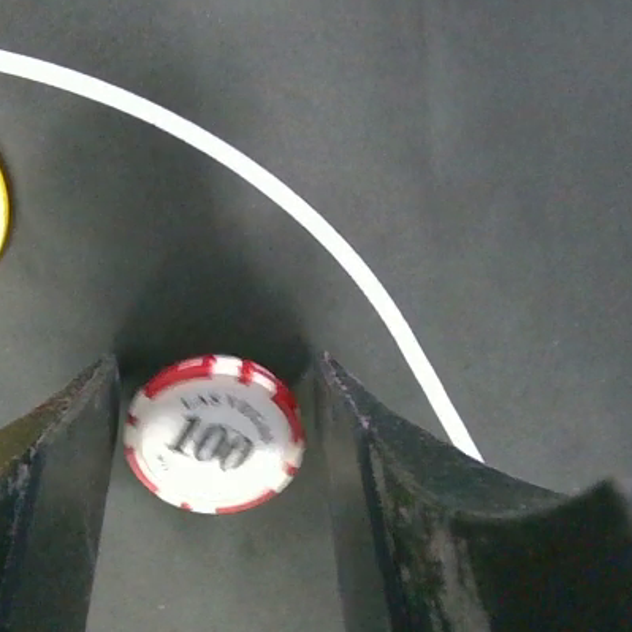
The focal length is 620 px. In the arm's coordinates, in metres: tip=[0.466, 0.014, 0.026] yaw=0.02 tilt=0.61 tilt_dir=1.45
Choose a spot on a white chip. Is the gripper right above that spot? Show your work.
White chip: pixel (214, 436)
Where the gripper would land: (216, 375)
Gap right in the image: about -0.001 m
Gap up in the image: about -0.012 m
Image right, in the arm's axes = (cos(yaw), sin(yaw)) = (cos(0.02), sin(0.02)) = (1.000, 0.020)
Image up, in the arm's axes = (-sin(yaw), cos(yaw)) = (-0.020, 1.000)
Move = gap right * image right + gap up * image up = -0.001 * (1.000, 0.020) + (-0.012) * (-0.020, 1.000) = (-0.001, -0.012) m
Target = tip + move = (0.466, 0.014) + (-0.001, -0.012) = (0.465, 0.002) m
Distance to move = sqrt((-0.001)^2 + (-0.012)^2) = 0.012 m
Lined up (within 0.02 m)? 0.012 < 0.02, so yes
